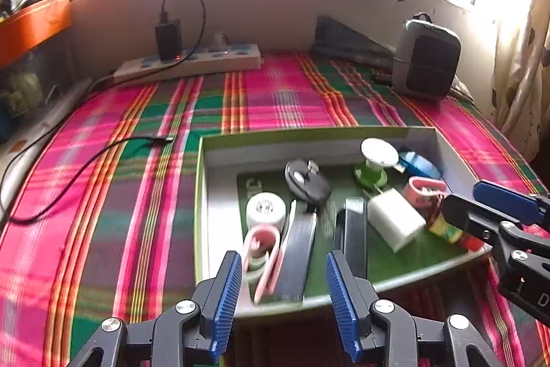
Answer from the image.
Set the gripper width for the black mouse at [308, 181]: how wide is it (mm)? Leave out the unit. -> 42
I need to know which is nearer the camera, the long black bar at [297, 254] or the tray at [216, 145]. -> long black bar
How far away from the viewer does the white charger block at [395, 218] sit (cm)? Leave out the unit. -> 17.5
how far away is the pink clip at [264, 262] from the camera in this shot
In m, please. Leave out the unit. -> 0.156
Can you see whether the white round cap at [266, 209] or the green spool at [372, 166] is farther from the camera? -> green spool
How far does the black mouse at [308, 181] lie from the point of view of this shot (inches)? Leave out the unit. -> 7.7
